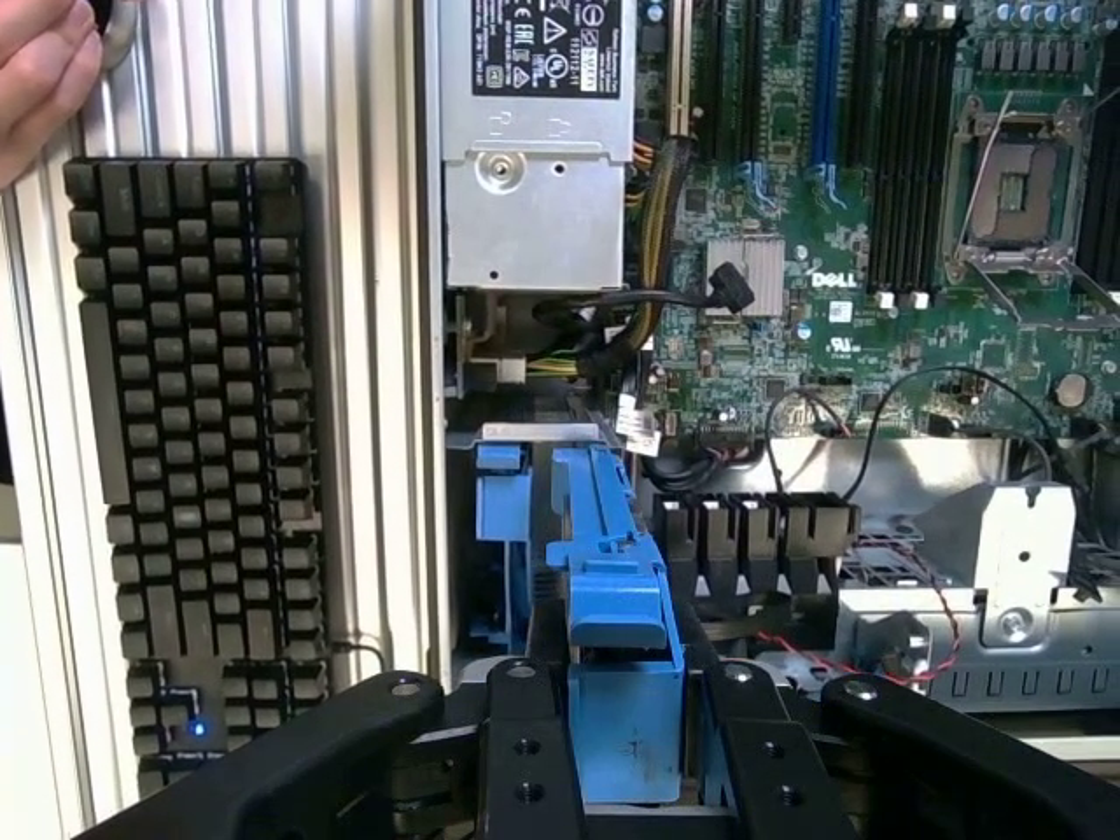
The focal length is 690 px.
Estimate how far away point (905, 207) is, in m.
0.39
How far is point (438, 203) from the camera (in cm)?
23.5
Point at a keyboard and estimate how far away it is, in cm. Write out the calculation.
Location: (193, 258)
Endpoints: (103, 477), (316, 466)
Apparent size = √((316 − 103)² + (477 − 466)²) = 213 px
Physical size ≈ 11.9 cm
Distance from the camera = focal length × physical size ÷ apparent size = 690 × 11.9 ÷ 213 = 38.5 cm
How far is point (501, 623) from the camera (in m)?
0.32
